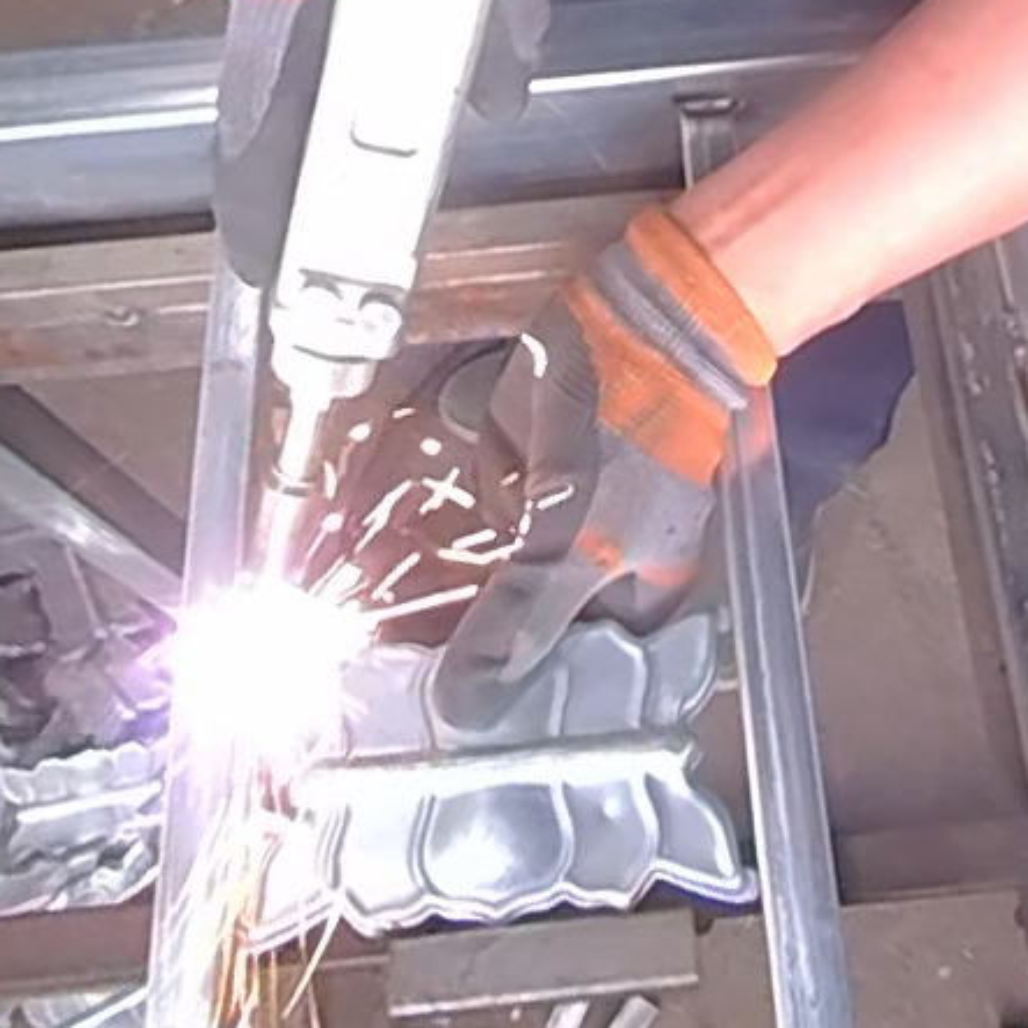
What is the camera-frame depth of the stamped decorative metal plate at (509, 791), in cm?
37.5
